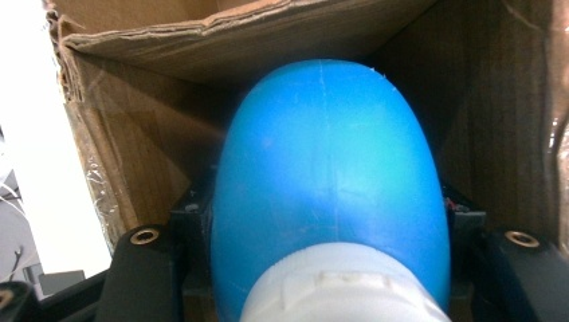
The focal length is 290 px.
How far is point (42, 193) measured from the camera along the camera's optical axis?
261 millimetres

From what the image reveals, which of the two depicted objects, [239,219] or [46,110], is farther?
[46,110]

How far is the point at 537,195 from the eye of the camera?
65 millimetres

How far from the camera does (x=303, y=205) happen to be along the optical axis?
0.061 metres

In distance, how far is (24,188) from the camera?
26.2cm

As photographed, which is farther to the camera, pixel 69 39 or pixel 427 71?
pixel 427 71

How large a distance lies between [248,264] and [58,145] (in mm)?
267

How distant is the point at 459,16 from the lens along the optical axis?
0.253ft

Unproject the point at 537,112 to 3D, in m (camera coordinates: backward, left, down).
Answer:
(-0.061, -0.053, -0.010)

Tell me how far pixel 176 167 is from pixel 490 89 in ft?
0.281

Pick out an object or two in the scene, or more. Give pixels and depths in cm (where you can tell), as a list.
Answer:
- white cap (342, 287)
- rounded blue bottle (329, 167): 6.3 cm
- brown cardboard box (136, 149): 7.5 cm

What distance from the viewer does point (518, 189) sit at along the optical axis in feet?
0.217

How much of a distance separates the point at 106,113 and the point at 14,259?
52.88 inches

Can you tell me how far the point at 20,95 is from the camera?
0.809 ft

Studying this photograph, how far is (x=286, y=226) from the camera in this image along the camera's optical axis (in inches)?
2.43

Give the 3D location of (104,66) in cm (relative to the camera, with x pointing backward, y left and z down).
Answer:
(-6.5, 4.1, -2.1)

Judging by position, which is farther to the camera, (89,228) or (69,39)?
(89,228)

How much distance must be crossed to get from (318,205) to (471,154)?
0.055m
